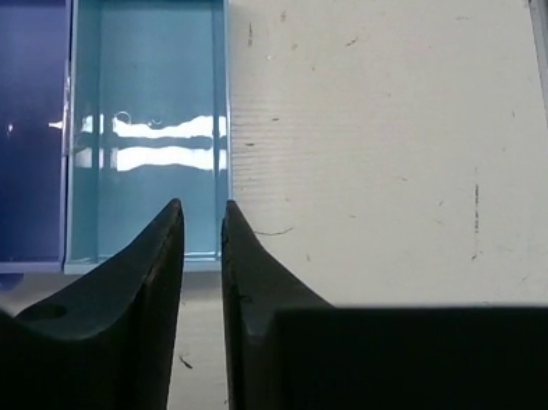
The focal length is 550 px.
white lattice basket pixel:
not found
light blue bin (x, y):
x=148, y=20
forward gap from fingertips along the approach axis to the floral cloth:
not found
